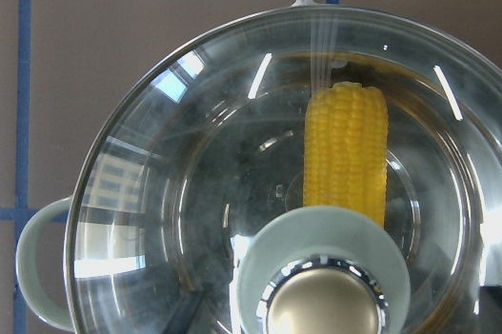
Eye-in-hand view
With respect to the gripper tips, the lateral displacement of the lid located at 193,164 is 0.078 m left.
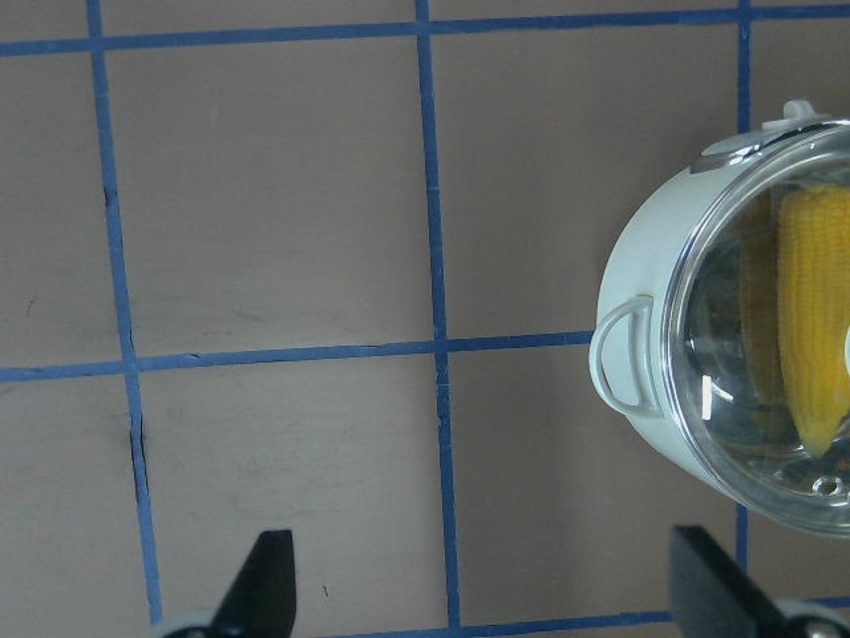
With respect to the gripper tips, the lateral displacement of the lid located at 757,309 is 0.218 m right.
